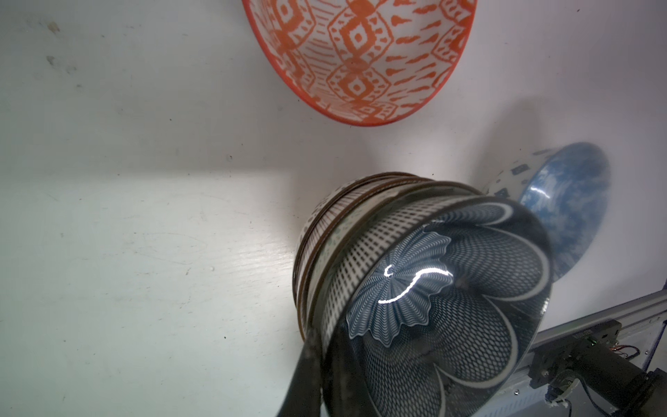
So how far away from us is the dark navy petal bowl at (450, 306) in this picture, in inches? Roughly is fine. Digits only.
6
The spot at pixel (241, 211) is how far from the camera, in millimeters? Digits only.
166
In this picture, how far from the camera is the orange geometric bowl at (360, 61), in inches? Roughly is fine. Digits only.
6
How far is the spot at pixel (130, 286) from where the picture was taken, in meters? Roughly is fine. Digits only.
0.16
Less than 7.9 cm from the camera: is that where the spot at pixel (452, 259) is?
nope
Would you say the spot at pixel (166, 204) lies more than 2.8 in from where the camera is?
yep
